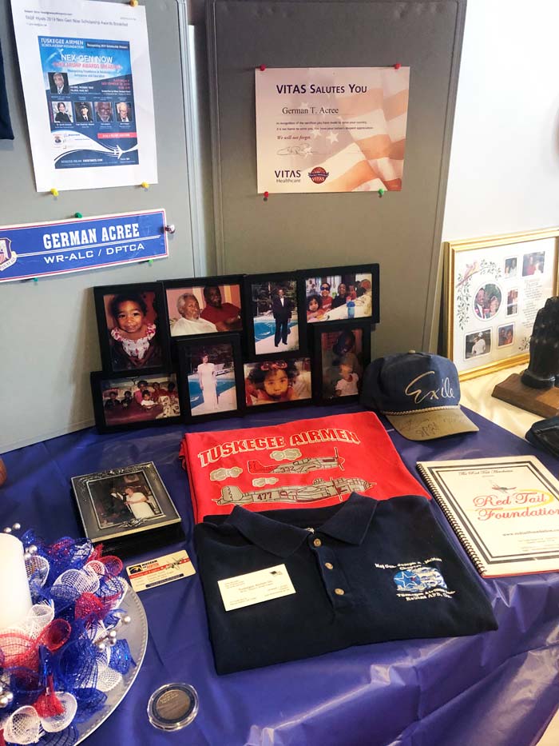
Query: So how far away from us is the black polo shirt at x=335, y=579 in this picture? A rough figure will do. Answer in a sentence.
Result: The camera's distance to the black polo shirt at x=335, y=579 comes out to 118 centimetres.
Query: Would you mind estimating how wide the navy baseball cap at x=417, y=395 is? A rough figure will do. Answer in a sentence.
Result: The navy baseball cap at x=417, y=395 has a width of 15 centimetres.
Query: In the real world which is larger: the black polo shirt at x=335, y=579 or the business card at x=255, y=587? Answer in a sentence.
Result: Measured along its longest side, the larger of the black polo shirt at x=335, y=579 and the business card at x=255, y=587 is the black polo shirt.
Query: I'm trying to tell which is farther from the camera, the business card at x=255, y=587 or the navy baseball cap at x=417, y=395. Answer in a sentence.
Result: Comparing how far the business card at x=255, y=587 and the navy baseball cap at x=417, y=395 are from the camera, the farther is the navy baseball cap.
